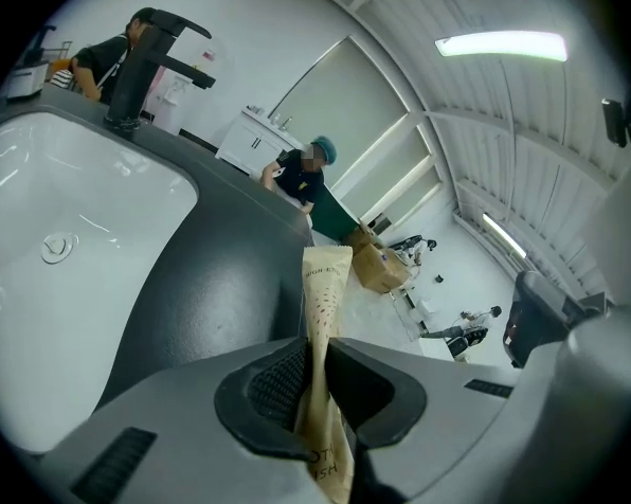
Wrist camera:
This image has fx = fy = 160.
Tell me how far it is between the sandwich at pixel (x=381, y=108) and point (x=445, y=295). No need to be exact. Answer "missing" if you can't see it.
missing
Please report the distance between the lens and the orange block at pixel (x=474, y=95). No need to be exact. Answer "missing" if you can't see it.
missing
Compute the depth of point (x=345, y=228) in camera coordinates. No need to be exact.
That's 268 cm.
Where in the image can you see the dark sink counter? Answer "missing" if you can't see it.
(x=227, y=292)
